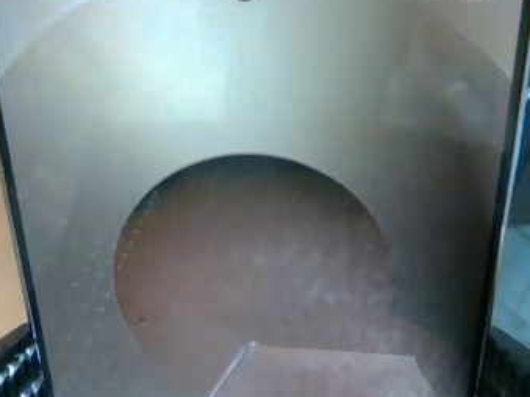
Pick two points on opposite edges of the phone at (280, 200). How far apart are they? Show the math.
Actual size: about 8.2 cm
Edges: (8, 205), (507, 197)
Size in the image = sqrt((507 - 8)^2 + (205 - 197)^2) = 499 px
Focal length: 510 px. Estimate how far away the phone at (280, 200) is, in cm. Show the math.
Distance = focal length * actual size / size in the image = 510 * 8.2 / 499 = 8.4 cm
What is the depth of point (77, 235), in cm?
8.6
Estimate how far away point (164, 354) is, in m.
0.092
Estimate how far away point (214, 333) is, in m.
0.091
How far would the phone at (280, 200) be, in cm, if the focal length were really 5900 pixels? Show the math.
Distance = focal length * actual size / size in the image = 5900 * 8.2 / 499 = 97.0 cm
